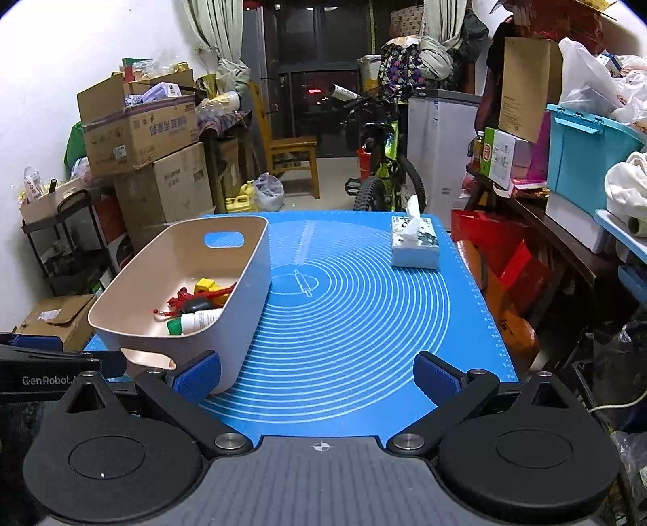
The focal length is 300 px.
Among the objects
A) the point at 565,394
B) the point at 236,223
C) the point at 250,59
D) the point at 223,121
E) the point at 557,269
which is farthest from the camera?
the point at 250,59

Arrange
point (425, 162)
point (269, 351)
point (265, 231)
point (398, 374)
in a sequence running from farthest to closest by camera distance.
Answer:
point (425, 162), point (265, 231), point (269, 351), point (398, 374)

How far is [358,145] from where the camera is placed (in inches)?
124.38

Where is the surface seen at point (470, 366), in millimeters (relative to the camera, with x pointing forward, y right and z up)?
(364, 201, -110)

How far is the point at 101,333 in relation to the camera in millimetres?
284

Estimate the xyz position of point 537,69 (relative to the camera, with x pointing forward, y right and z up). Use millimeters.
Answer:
(640, 750, 752)

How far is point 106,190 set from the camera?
1.017 m

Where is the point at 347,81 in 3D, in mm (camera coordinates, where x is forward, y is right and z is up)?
(2700, 275, 2172)

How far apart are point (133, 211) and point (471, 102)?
1.687 metres

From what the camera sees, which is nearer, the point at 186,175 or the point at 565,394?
the point at 565,394

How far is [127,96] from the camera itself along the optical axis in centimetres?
79.0

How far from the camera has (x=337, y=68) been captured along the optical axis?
2.583m

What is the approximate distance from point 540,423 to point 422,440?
31 mm

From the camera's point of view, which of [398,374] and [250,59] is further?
[250,59]

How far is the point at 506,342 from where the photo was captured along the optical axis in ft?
2.441

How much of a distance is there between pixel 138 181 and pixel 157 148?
0.481ft

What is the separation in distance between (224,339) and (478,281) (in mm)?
710

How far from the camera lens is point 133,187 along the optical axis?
98.2 cm

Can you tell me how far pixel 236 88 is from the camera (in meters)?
1.627

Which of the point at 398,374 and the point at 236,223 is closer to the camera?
the point at 398,374

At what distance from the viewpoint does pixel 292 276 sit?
0.561 meters

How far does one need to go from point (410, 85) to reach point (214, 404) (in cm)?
164.1

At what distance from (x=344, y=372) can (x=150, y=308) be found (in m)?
0.332
